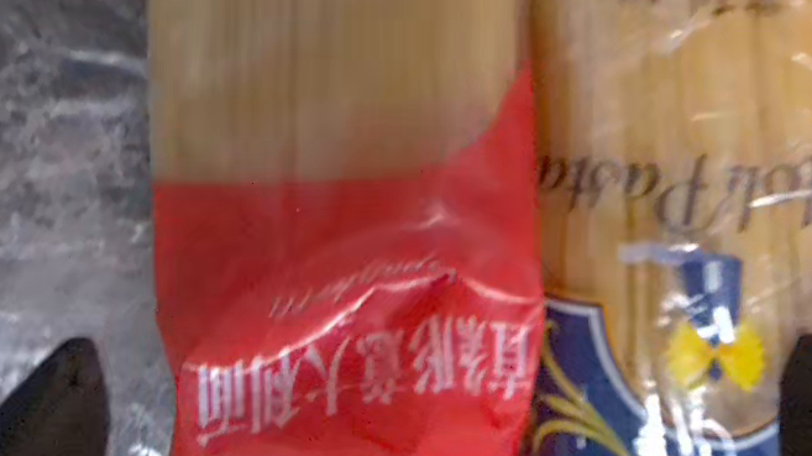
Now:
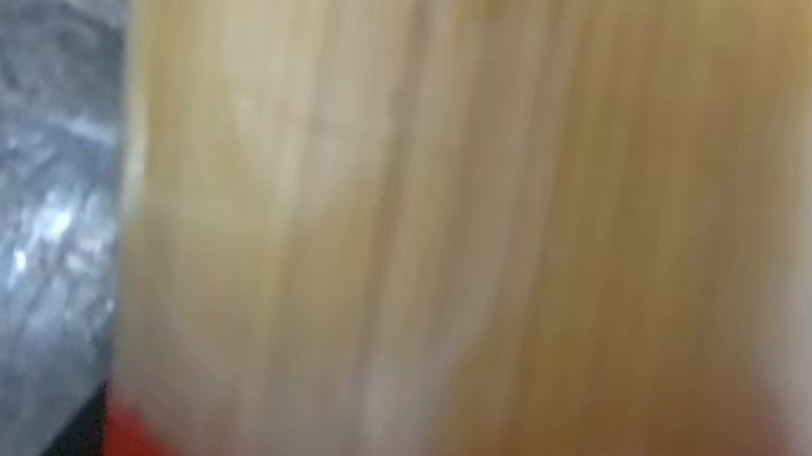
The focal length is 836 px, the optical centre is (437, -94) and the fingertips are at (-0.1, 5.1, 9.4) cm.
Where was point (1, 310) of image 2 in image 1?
[40, 163]
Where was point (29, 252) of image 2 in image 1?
[54, 128]
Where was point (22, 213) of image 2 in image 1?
[48, 106]
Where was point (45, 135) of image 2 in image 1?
[59, 61]
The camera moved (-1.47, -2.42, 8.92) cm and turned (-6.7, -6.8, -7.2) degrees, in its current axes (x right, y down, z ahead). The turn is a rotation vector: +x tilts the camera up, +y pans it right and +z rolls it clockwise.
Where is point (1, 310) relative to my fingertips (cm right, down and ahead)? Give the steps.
Match in image 1: (40, 163)
Lens distortion: small
With the camera's turn undone = (40, 163) rotated by (6.7, 6.8, 7.2) degrees = (143, 8)
Parallax in y = 8 - 310 = -302 px
Pixels from centre = 8 - (-94) = 102 px
Depth = (focal length * move down - pixels from centre * move ahead) / parallax = (836 * (-2.42) - 102 * 8.92) / (-302) = (-2023.12 - 909.84) / (-302) = -2932.96 / (-302) = 9.7 cm
Right of the camera ~ -5.1 cm
Down from the camera ~ 4.4 cm
Offset = (right, down, depth) - fingertips = (-5.1, 4.4, 9.7) - (-0.1, 5.1, 9.4) = (-5.0, -0.7, 0.3) cm
If I closed now, would that point be between the fingertips? maybe
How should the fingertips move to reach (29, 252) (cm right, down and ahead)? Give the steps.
Match in image 1: (54, 128)
Lens distortion: small
With the camera's turn undone = (54, 128) rotated by (6.7, 6.8, 7.2) degrees = (158, -22)
Parallax in y = -22 - 252 = -274 px
Pixels from centre = -22 - (-94) = 72 px
Depth = (focal length * move down - pixels from centre * move ahead) / parallax = (836 * (-2.42) - 72 * 8.92) / (-274) = (-2023.12 - 642.24) / (-274) = -2665.36 / (-274) = 9.7 cm
Right of the camera ~ -4.8 cm
Down from the camera ~ 3.8 cm
Offset = (right, down, depth) - fingertips = (-4.8, 3.8, 9.7) - (-0.1, 5.1, 9.4) = (-4.7, -1.3, 0.3) cm
If I closed now, would that point be between the fingertips? maybe
